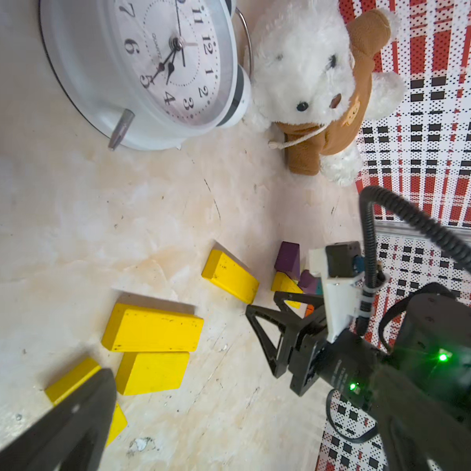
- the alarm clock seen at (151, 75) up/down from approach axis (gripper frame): up: 95 millimeters
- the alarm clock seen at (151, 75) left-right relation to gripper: left
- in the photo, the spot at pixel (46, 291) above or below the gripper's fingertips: above
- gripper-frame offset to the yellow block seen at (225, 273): left: 19 millimeters, down: 73 millimeters, forward: 168 millimeters
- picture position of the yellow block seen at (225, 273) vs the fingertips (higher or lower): higher
